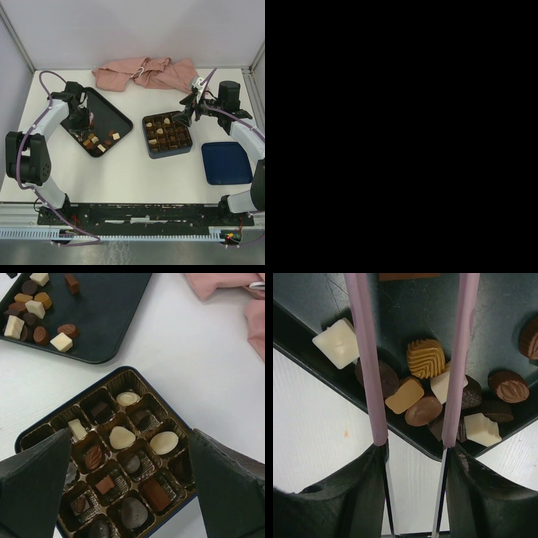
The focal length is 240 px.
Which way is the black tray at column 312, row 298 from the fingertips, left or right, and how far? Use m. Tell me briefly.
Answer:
Probably 0.069 metres to the left.
